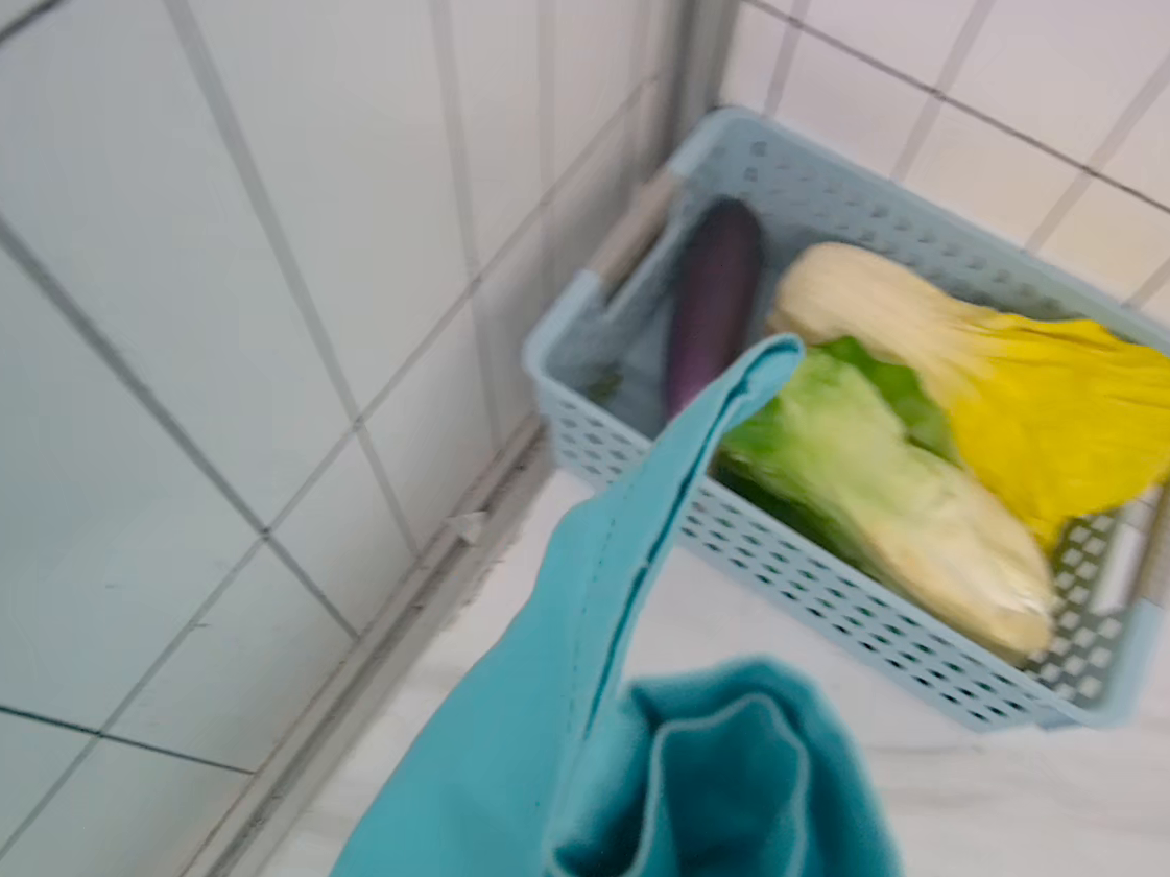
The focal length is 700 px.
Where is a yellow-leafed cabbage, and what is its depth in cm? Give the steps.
Location: (1064, 403)
Edge pixels: (845, 244), (1148, 487)
Size in the image = sqrt((1148 - 845)**2 + (487 - 244)**2) = 388 px
True size ~ 18.1 cm
Depth = focal length * true size / size in the image = 700 * 18.1 / 388 = 32.7 cm
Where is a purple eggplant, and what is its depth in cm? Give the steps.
Location: (722, 251)
Edge pixels: (674, 303), (749, 320)
Size in the image = sqrt((749 - 674)**2 + (320 - 303)**2) = 77 px
True size ~ 4.2 cm
Depth = focal length * true size / size in the image = 700 * 4.2 / 77 = 38.2 cm
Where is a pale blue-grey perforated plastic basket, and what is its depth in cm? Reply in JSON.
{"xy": [597, 338], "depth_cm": 38.0}
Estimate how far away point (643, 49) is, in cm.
36.1
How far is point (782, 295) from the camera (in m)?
0.390
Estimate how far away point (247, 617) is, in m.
0.296
